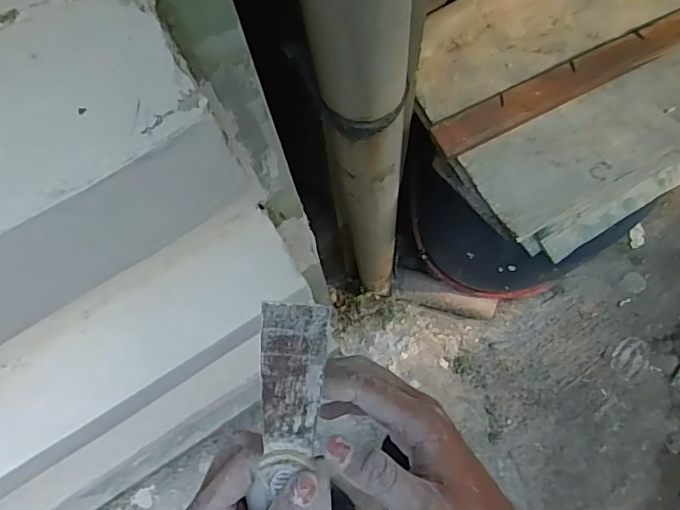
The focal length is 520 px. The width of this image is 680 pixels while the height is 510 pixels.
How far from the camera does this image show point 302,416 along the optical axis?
0.965ft

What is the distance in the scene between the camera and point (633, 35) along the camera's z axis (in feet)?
2.519

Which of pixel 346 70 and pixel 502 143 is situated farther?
pixel 502 143

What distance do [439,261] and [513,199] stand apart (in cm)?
62.4

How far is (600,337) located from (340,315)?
76.8cm

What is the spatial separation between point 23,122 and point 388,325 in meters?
1.364

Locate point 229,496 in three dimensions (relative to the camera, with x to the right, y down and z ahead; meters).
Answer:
(-0.062, 0.137, 0.302)

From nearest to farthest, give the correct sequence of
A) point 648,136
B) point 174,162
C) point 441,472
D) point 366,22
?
point 174,162
point 441,472
point 366,22
point 648,136

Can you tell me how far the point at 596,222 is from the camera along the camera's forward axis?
0.736 meters

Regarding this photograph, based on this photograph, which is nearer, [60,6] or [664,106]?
[60,6]

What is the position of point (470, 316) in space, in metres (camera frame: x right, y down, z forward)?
(0.374, 0.176, 1.484)

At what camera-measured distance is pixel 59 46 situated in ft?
0.689

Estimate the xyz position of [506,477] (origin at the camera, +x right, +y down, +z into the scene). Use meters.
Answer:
(0.461, 0.612, 1.433)

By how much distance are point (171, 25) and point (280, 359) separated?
0.589 ft

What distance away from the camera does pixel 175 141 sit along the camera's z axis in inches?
7.83

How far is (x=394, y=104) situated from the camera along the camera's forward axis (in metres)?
0.514

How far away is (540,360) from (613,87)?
946 mm

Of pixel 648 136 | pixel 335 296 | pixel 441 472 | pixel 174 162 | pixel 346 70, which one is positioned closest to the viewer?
pixel 174 162

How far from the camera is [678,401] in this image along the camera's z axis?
4.741ft

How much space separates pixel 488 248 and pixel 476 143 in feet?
1.227

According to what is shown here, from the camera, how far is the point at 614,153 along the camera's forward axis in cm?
72.5

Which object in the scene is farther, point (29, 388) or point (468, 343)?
point (468, 343)

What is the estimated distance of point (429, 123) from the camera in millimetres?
752
